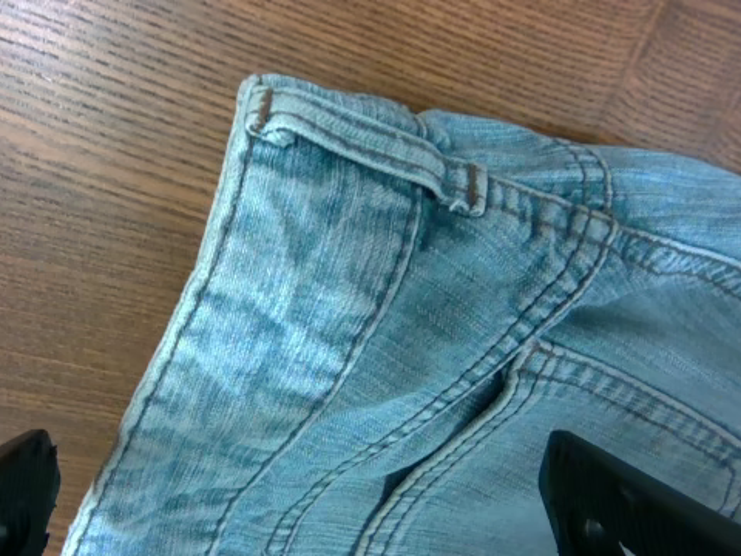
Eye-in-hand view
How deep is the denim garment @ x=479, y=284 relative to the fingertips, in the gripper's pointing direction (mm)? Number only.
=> 50
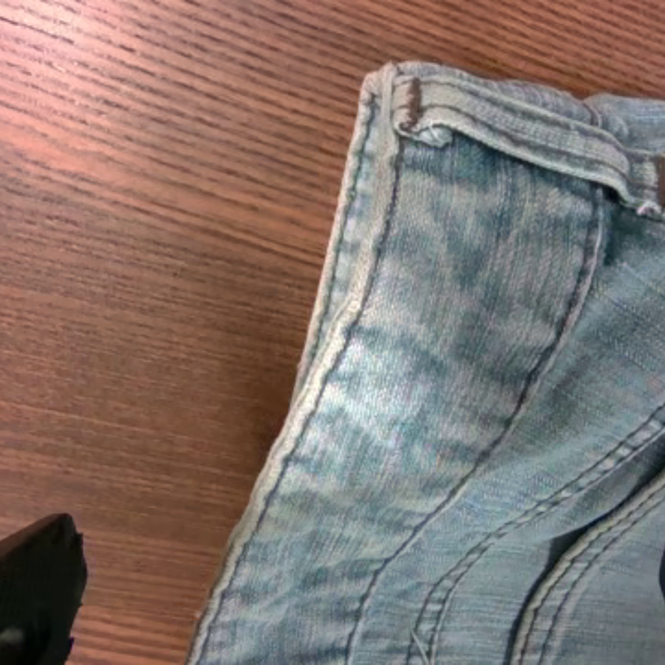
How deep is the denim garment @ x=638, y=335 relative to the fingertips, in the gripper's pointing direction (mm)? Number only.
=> 46
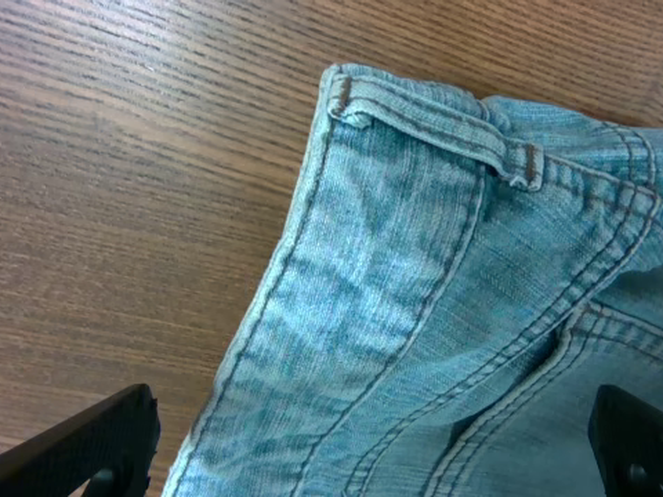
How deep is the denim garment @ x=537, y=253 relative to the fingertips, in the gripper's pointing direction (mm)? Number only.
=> 45
